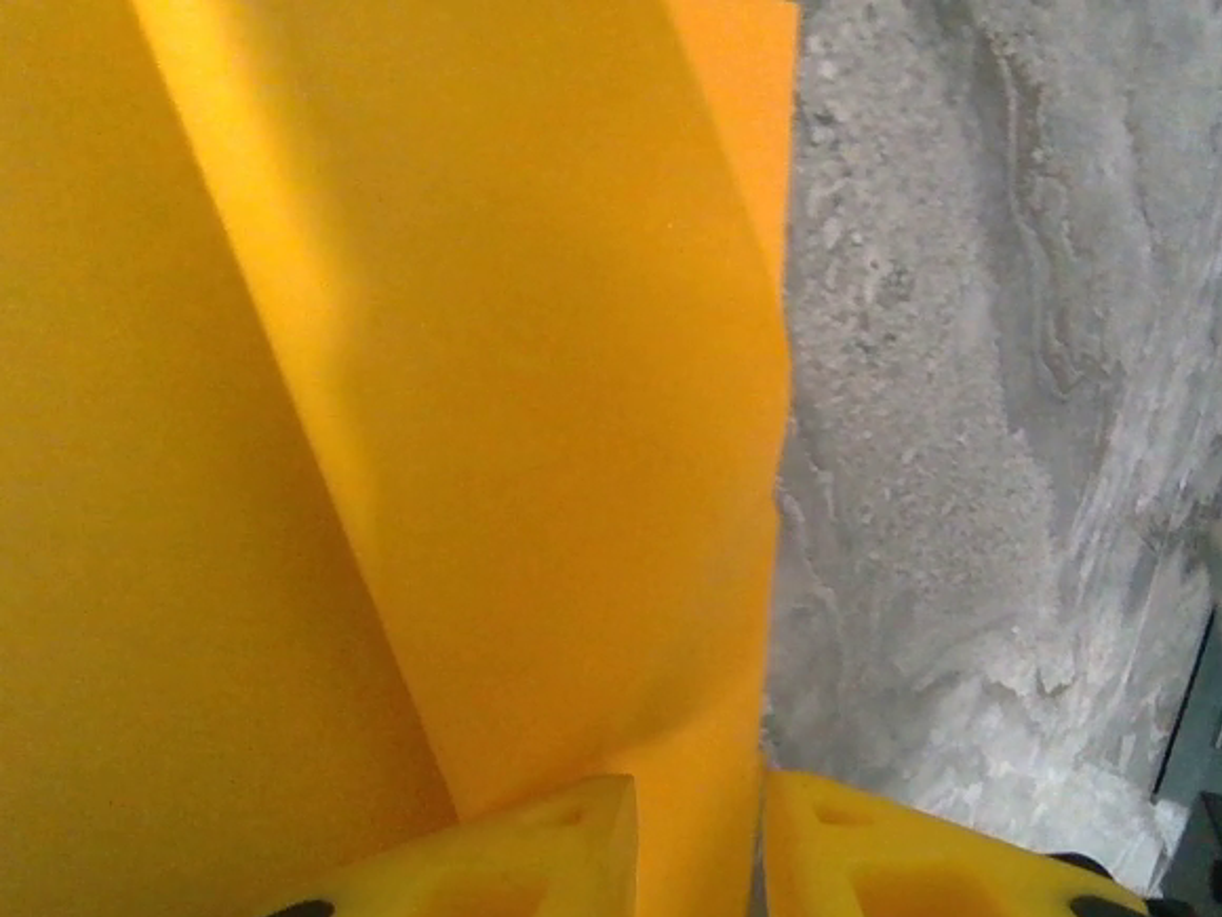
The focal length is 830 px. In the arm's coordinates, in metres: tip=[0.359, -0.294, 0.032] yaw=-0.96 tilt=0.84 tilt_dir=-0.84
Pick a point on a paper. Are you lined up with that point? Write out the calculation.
Paper: at (525, 420)
Going straight down, the gripper lands at: (627, 775)
Offset right in the picture ≈ -0.011 m
Offset up in the picture ≈ 0.045 m
Picture right, in the arm's axes = (cos(yaw), sin(yaw)) = (cos(-0.96), sin(-0.96)) = (0.574, -0.819)
Picture up, in the arm's axes = (-sin(yaw), cos(yaw)) = (0.819, 0.574)
Move = offset right × picture right + offset up × picture up = -0.011 × (0.574, -0.819) + 0.045 × (0.819, 0.574) = (0.031, 0.035) m
Goal = tip + move = (0.359, -0.294) + (0.031, 0.035) = (0.390, -0.259) m
Length of the move = √(0.031² + 0.035²) = 0.047 m
Lined up (within 0.02 m)? 0.047 ≥ 0.02, so no
